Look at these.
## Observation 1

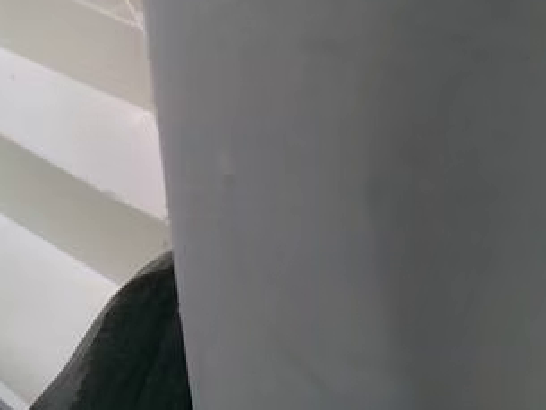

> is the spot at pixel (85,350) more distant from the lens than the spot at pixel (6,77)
no
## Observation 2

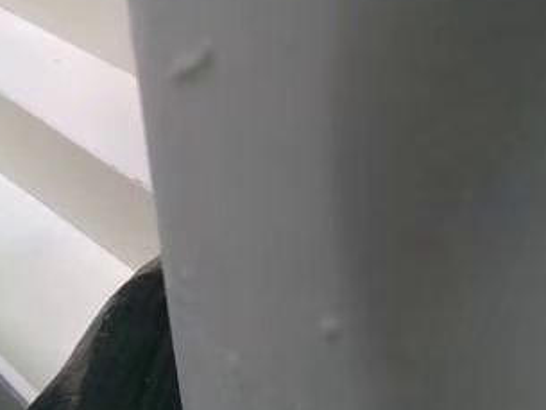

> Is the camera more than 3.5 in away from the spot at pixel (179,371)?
no
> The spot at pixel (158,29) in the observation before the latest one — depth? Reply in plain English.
Looking through the camera, the spot at pixel (158,29) in the observation before the latest one is about 2.2 in away.
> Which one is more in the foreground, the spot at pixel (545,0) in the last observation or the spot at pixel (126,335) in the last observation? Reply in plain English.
Comparing the spot at pixel (545,0) in the last observation and the spot at pixel (126,335) in the last observation, the smaller distance from the camera belongs to the spot at pixel (545,0) in the last observation.
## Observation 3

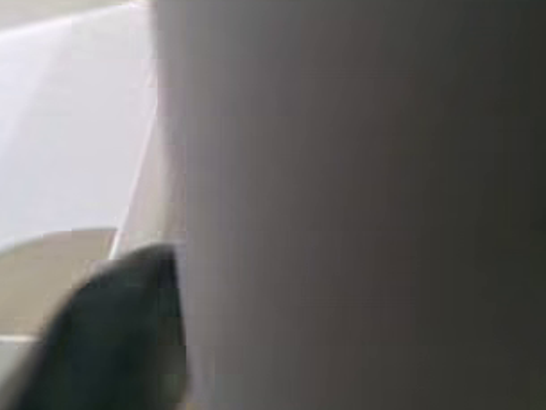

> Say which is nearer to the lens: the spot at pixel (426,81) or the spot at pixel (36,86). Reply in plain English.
For the spot at pixel (426,81) versus the spot at pixel (36,86), closer to the camera is the spot at pixel (426,81).
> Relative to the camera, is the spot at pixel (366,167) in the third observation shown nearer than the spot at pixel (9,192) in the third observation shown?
yes
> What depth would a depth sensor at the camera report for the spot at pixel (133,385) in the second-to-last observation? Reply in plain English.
The spot at pixel (133,385) in the second-to-last observation appears at a camera distance of 2.4 in.
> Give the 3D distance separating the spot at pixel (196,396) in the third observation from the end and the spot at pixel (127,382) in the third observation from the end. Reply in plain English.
The straight-line distance between the spot at pixel (196,396) in the third observation from the end and the spot at pixel (127,382) in the third observation from the end is 0.2 in.
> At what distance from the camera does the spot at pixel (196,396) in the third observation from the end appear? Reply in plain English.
Relative to the camera, the spot at pixel (196,396) in the third observation from the end sits at a depth of 2.4 in.
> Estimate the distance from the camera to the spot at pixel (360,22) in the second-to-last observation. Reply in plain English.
Relative to the camera, the spot at pixel (360,22) in the second-to-last observation sits at a depth of 1.9 in.
